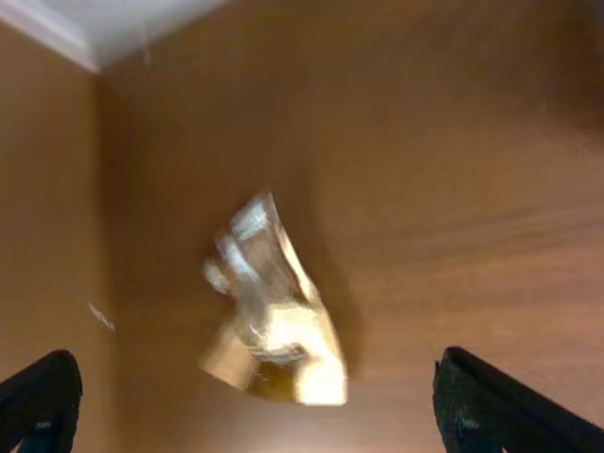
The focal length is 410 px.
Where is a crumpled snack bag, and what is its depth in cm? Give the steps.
Location: (274, 320)
Endpoints: (273, 198), (273, 400)
Apparent size = 400 - 198 = 202 px
Actual size ≈ 23.3 cm
Distance = focal length × actual size / apparent size = 410 × 23.3 / 202 = 47.3 cm
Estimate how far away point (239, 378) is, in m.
0.464
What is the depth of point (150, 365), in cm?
56.0
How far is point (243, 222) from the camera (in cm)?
52.2
